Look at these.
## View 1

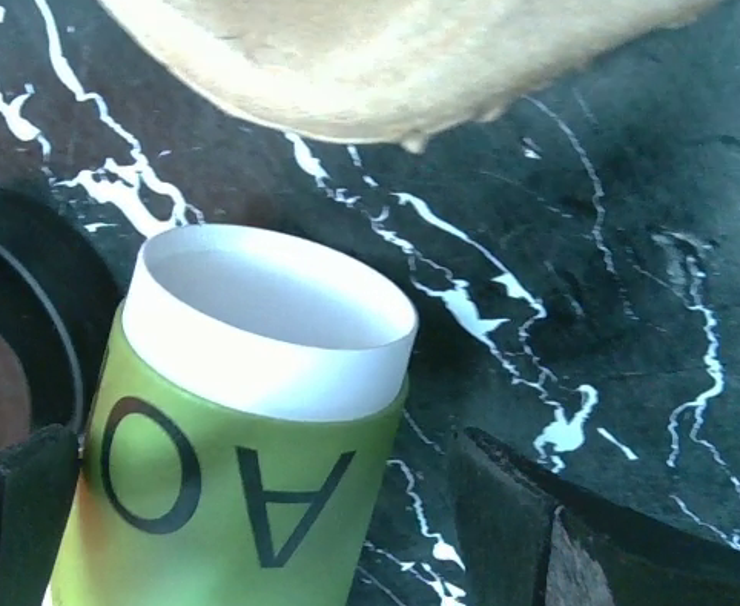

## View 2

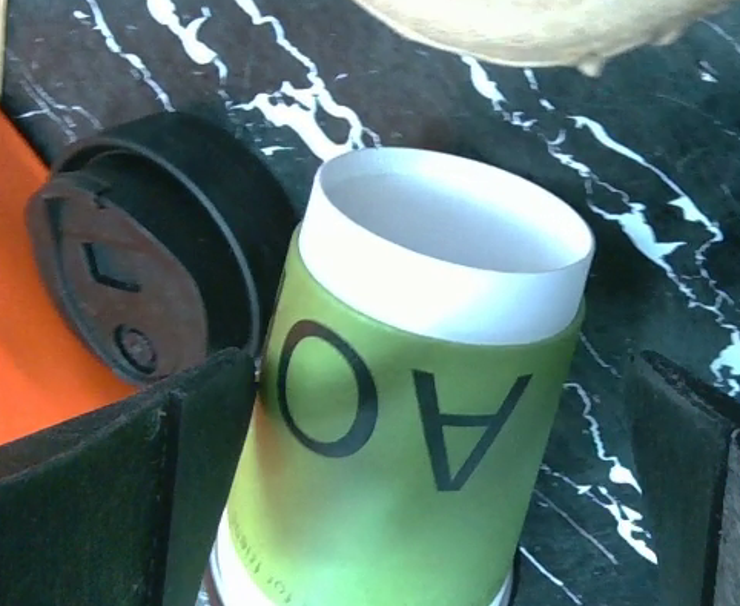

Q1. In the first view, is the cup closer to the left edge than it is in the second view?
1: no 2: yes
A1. 2: yes

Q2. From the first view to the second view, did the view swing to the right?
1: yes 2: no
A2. 2: no

